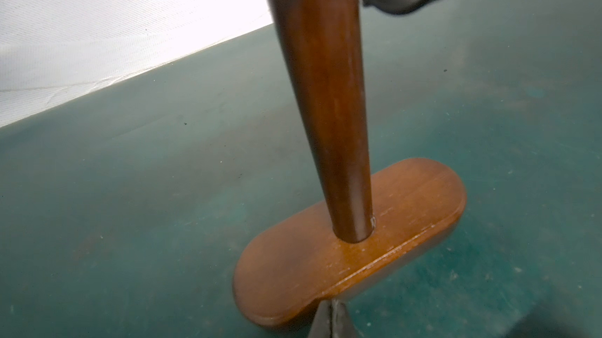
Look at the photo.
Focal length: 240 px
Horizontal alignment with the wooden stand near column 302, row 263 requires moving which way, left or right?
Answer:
left
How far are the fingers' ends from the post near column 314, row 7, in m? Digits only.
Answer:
0.096
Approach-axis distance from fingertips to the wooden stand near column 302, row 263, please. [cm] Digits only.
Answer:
1.8
